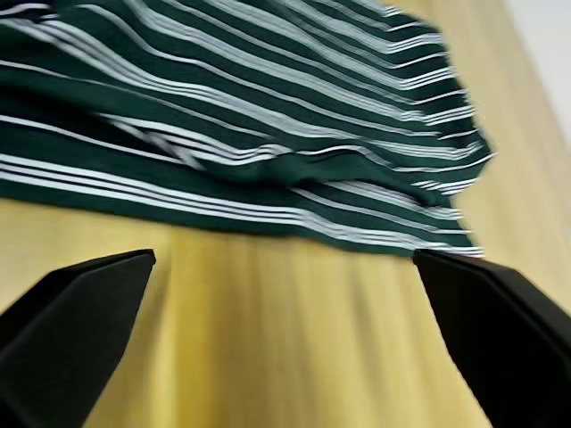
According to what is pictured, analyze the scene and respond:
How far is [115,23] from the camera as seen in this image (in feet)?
0.39

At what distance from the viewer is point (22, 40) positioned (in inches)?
3.78

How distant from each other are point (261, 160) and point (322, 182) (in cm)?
4.3

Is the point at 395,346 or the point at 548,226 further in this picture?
the point at 548,226

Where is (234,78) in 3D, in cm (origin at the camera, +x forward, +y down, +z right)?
(15.8, -8.9, -3.0)

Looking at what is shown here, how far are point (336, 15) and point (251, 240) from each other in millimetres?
231

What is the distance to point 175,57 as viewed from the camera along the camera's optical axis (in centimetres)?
14.1

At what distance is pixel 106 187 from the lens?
0.11 meters

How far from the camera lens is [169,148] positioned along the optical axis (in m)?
0.12

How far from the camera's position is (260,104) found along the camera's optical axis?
16.2cm

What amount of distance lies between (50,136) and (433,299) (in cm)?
14.8

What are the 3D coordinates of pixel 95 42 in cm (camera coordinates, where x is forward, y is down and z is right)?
(11.2, -7.9, -7.9)

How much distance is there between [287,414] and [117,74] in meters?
0.17

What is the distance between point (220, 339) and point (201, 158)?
0.266 ft

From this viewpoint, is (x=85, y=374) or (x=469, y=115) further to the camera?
(x=469, y=115)

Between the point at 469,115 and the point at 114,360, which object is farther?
the point at 469,115

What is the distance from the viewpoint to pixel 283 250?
144 millimetres

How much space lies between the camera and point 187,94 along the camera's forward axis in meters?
0.14

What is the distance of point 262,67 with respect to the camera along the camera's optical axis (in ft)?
0.56

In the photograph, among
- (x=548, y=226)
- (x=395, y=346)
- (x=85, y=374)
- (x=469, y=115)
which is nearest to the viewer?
(x=85, y=374)

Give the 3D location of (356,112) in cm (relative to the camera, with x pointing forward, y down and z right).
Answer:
(20.8, -9.1, 5.4)

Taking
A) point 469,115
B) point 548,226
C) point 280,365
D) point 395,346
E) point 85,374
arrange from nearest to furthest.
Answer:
point 85,374 → point 280,365 → point 395,346 → point 469,115 → point 548,226

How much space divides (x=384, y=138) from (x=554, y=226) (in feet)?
1.00
